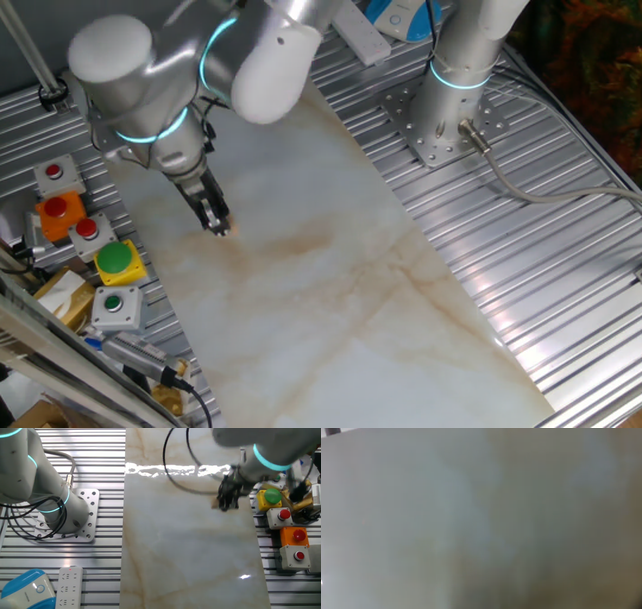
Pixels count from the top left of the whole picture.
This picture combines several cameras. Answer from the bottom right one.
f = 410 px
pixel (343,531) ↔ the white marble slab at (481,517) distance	9.4 cm
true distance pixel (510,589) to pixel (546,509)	5.8 cm
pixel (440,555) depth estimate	27.1 cm
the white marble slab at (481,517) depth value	26.6 cm
